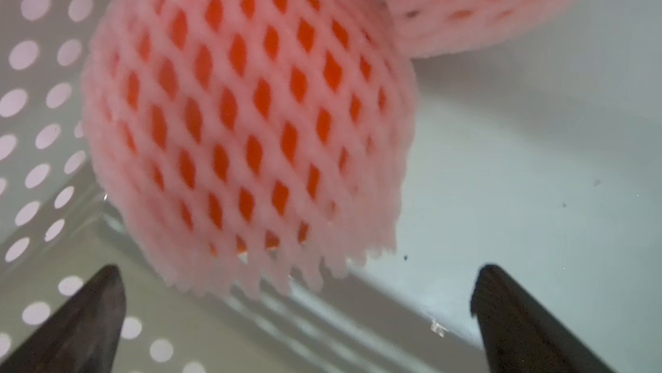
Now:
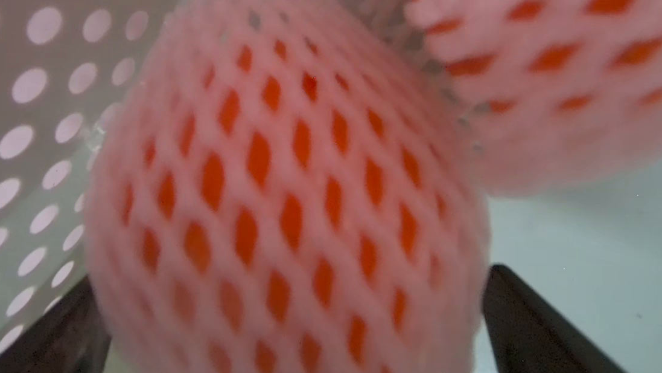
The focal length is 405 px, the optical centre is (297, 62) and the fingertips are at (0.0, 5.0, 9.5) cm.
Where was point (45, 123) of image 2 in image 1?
[49, 43]
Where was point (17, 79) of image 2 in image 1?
out of view
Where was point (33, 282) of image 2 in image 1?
[38, 196]
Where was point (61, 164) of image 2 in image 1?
[63, 86]
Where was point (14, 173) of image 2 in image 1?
[22, 85]
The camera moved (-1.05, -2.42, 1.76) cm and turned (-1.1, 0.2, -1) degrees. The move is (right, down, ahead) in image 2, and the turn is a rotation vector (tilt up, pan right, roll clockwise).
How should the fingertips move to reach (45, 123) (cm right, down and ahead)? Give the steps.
Same point in image 1: (49, 43)
Lens distortion: small
Without the rotation = (49, 43) rotated by (1.1, -0.2, 1) degrees = (47, 31)
Disparity in y = 31 − 123 = -92 px
Pixels from centre = 31 − 62 = -31 px
Depth = (focal length × move down − pixels from centre × move ahead) ÷ disparity = (405 × (-2.42) − (-31) × 1.76) ÷ (-92) = (-980.1 − (-54.56)) ÷ (-92) = -925.54 ÷ (-92) = 10.1 cm
Right of the camera = (x − centre x) × depth ÷ focal length = (45 − 297) × 10.1 ÷ 405 = -6.3 cm
Down from the camera = (y − centre y) × depth ÷ focal length = (123 − 62) × 10.1 ÷ 405 = 1.5 cm
Offset = (right, down, depth) − fingertips = (-6.3, 1.5, 10.1) − (0.0, 5.0, 9.5) = (-6.3, -3.5, 0.6) cm
Would the fingertips close on that exact spot? no
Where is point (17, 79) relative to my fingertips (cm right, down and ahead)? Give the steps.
Same point in image 1: out of view, so can't triangulate
Depth by eye ≈ 9.4 cm
Right of the camera = (x − centre x) × depth ÷ focal length = (17 − 297) × 9.4 ÷ 405 = -6.5 cm
Down from the camera = (y − centre y) × depth ÷ focal length = (79 − 62) × 9.4 ÷ 405 = 0.4 cm
Offset = (right, down, depth) − fingertips = (-6.5, 0.4, 9.4) − (0.0, 5.0, 9.5) = (-6.5, -4.6, -0.1) cm
Would the fingertips close on that exact spot? no
